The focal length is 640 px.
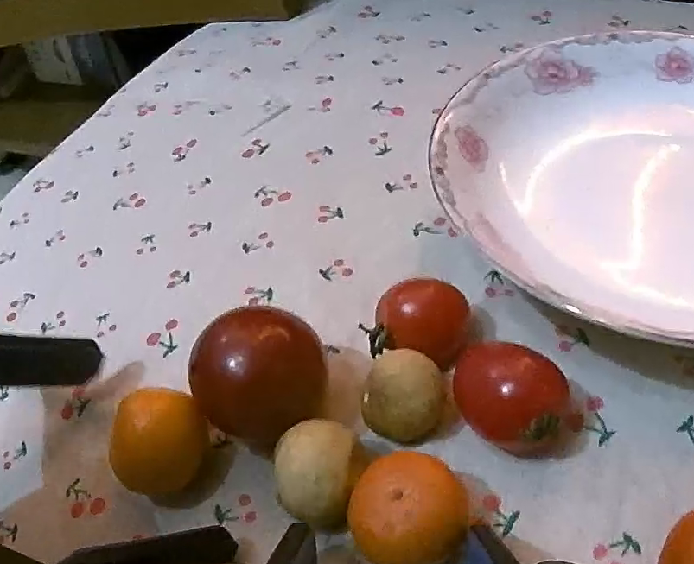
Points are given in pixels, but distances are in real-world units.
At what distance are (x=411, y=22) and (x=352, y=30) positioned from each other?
0.121 feet

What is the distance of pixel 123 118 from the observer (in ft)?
1.219

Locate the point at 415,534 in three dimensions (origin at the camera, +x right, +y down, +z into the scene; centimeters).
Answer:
(1.6, 5.9, 14.3)

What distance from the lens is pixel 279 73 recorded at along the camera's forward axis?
36.0 centimetres

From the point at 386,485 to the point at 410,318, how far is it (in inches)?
2.23

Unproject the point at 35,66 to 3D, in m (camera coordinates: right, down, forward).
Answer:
(-0.459, -0.334, 0.836)

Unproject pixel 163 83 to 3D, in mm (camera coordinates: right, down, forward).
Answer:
(-118, -131, 391)

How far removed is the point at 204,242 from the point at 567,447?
17.2cm

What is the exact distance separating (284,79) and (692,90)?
0.708 feet

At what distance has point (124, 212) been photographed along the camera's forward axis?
0.990 ft

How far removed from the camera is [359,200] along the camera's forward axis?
10.51 inches

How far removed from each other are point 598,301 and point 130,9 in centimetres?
47.1

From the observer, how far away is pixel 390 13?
0.390m

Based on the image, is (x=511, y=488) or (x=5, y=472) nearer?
(x=511, y=488)

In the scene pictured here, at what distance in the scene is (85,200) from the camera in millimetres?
319

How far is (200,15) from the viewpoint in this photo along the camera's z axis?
18.10 inches

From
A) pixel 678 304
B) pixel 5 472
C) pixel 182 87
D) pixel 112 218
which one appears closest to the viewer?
pixel 678 304

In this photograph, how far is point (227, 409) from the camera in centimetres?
17.7

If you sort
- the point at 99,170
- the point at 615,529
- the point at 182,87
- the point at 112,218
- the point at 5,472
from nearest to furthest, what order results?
the point at 615,529, the point at 5,472, the point at 112,218, the point at 99,170, the point at 182,87

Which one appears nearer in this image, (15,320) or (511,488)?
(511,488)

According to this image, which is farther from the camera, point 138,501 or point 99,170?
point 99,170

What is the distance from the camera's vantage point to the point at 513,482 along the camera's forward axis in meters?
0.167

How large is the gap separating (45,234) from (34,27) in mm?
397
